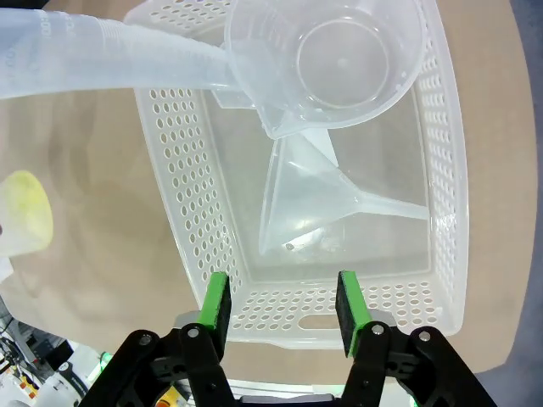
* **the spot at pixel [16, 303] distance to camera (mm):** 602
* **the spot at pixel [322, 24] distance to camera (mm):** 225
* **the spot at pixel [537, 194] distance to camera (mm):** 211
* **the spot at pixel [299, 377] distance to camera (mm):** 354
* **the spot at pixel [34, 260] distance to camera (mm):** 473
* **the spot at pixel [485, 68] distance to camera (mm):** 196
